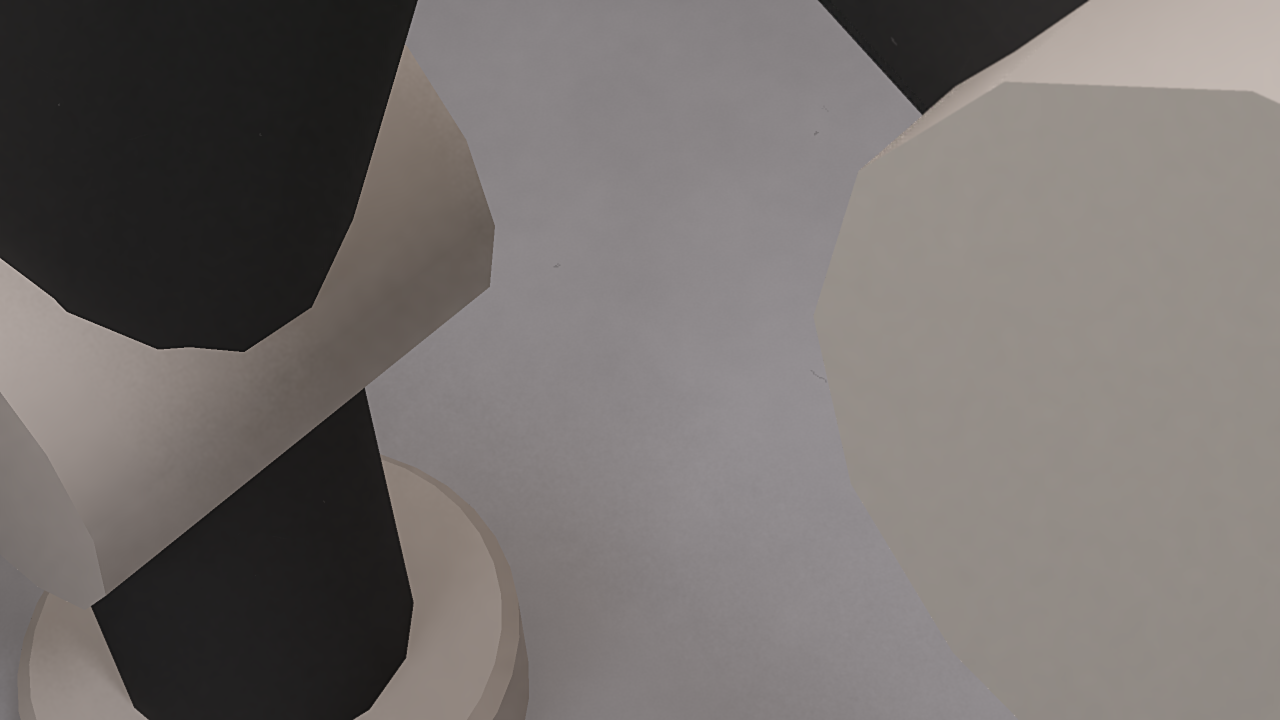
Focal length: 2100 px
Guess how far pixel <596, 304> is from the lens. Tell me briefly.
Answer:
The image puts pixel <596, 304> at a depth of 0.640m.
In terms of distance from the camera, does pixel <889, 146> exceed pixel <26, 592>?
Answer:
no
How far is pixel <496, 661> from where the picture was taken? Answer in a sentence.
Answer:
The distance from the camera to pixel <496, 661> comes out to 0.514m.
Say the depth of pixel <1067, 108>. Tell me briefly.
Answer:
From the lens, pixel <1067, 108> is about 0.154m away.
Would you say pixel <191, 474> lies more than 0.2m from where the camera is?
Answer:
yes
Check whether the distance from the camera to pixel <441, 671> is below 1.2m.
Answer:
yes
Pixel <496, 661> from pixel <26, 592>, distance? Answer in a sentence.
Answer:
The direct distance between pixel <496, 661> and pixel <26, 592> works out to 0.149m.
